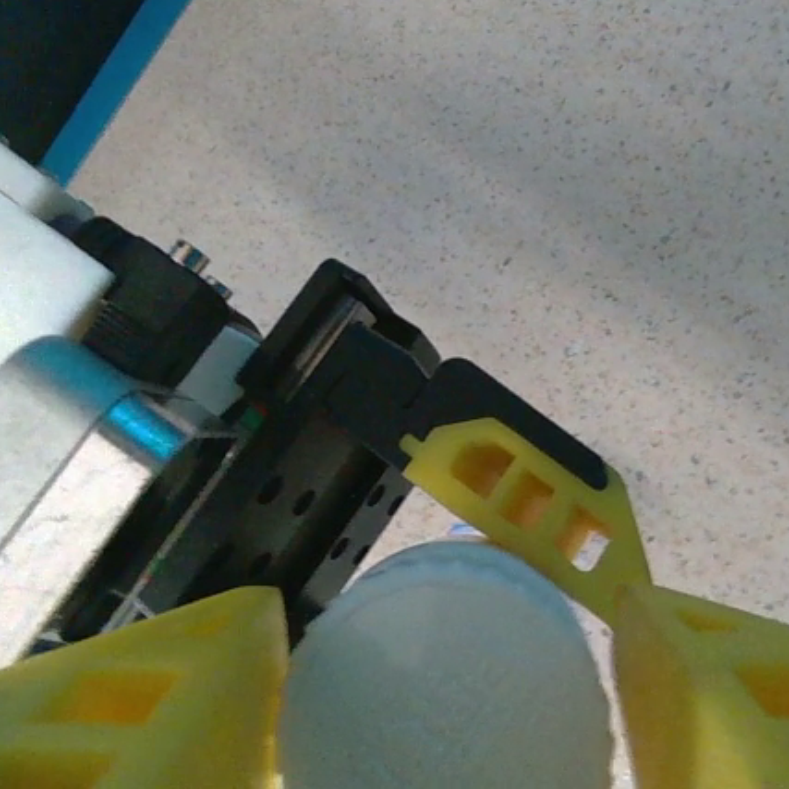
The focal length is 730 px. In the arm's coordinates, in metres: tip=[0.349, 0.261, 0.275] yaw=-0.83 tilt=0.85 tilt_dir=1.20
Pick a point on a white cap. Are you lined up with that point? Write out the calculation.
White cap: at (446, 673)
Spot straight below the gripper: (449, 621)
Gap right in the image ≈ 0.003 m
Gap up in the image ≈ -0.006 m
Image right, in the arm's axes = (cos(yaw), sin(yaw)) = (cos(-0.83), sin(-0.83)) = (0.675, -0.738)
Image up, in the arm's axes = (-sin(yaw), cos(yaw)) = (0.738, 0.675)
Move = gap right × image right + gap up × image up = 0.003 × (0.675, -0.738) + (-0.006) × (0.738, 0.675) = (-0.002, -0.006) m
Goal = tip + move = (0.349, 0.261) + (-0.002, -0.006) = (0.347, 0.255) m
Distance to move = √((-0.002)² + (-0.006)²) = 0.006 m
Lined up (within 0.02 m)? 0.006 < 0.02, so yes
